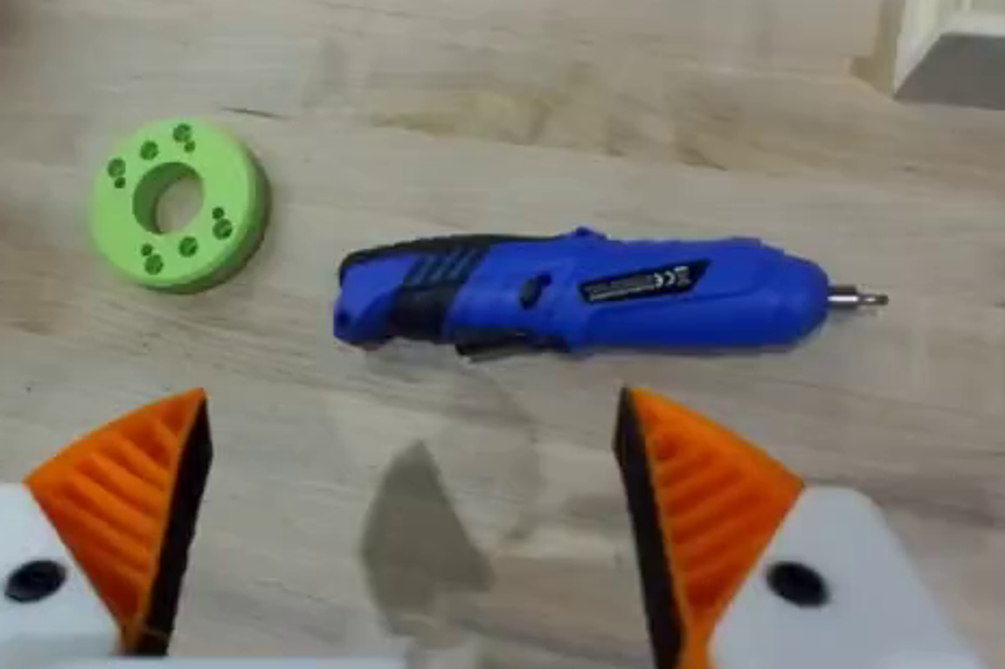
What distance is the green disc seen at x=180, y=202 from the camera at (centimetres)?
The estimated depth of the green disc seen at x=180, y=202 from the camera is 40.9 centimetres.
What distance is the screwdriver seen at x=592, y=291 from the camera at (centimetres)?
From the lens, the screwdriver seen at x=592, y=291 is about 32.0 centimetres away.
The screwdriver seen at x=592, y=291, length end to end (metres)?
The true length of the screwdriver seen at x=592, y=291, not its pixel size, is 0.201 metres.
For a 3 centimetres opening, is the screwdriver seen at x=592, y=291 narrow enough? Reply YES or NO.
NO
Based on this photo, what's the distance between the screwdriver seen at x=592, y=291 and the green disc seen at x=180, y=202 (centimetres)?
Going straight from the screwdriver seen at x=592, y=291 to the green disc seen at x=180, y=202 covers 21.7 centimetres.
